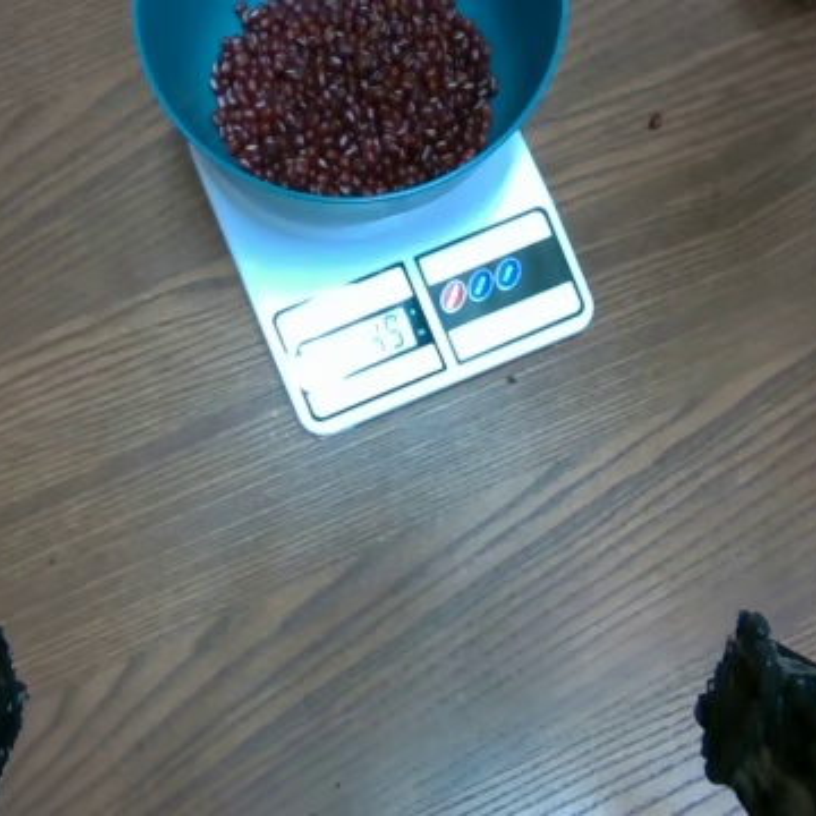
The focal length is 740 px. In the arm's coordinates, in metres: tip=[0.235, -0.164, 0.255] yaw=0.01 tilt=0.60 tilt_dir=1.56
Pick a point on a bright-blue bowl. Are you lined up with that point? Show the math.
Bright-blue bowl: at (182, 60)
Where the gripper would land if it went straight down: (367, 559)
Offset right in the image ≈ -0.080 m
Offset up in the image ≈ 0.211 m
Image right, in the arm's axes = (cos(yaw), sin(yaw)) = (cos(0.01), sin(0.01)) = (1.000, 0.010)
Image up, in the arm's axes = (-sin(yaw), cos(yaw)) = (-0.010, 1.000)
Move = offset right × image right + offset up × image up = -0.080 × (1.000, 0.010) + 0.211 × (-0.010, 1.000) = (-0.082, 0.210) m
Goal = tip + move = (0.235, -0.164) + (-0.082, 0.210) = (0.153, 0.046) m
Length of the move = √((-0.082)² + 0.210²) = 0.225 m
Lined up (within 0.02 m)? 0.225 ≥ 0.02, so no
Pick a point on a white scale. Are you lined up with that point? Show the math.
White scale: at (404, 302)
Where the gripper would land if it went straight down: (367, 559)
Offset right in the image ≈ 0.016 m
Offset up in the image ≈ 0.122 m
Image right, in the arm's axes = (cos(yaw), sin(yaw)) = (cos(0.01), sin(0.01)) = (1.000, 0.010)
Image up, in the arm's axes = (-sin(yaw), cos(yaw)) = (-0.010, 1.000)
Move = offset right × image right + offset up × image up = 0.016 × (1.000, 0.010) + 0.122 × (-0.010, 1.000) = (0.015, 0.122) m
Goal = tip + move = (0.235, -0.164) + (0.015, 0.122) = (0.250, -0.042) m
Length of the move = √(0.015² + 0.122²) = 0.123 m
Lined up (within 0.02 m)? 0.123 ≥ 0.02, so no
